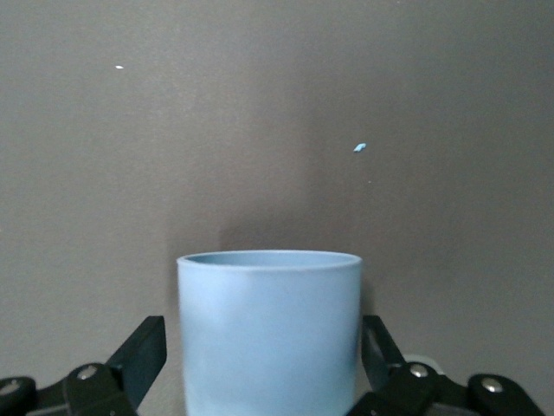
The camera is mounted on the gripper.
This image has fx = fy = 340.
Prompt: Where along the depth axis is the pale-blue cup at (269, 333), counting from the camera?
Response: 0.113 metres

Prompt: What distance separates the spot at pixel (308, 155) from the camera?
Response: 0.193 metres

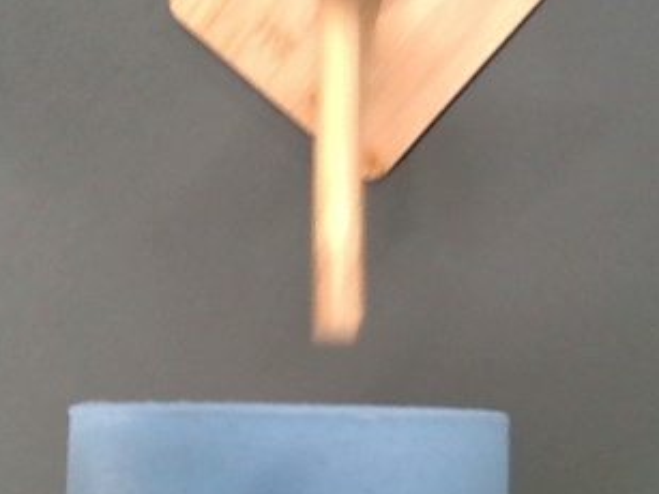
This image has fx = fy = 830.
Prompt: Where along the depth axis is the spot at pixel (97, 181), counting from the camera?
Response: 0.513 metres

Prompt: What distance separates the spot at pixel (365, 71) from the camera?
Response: 0.483 metres

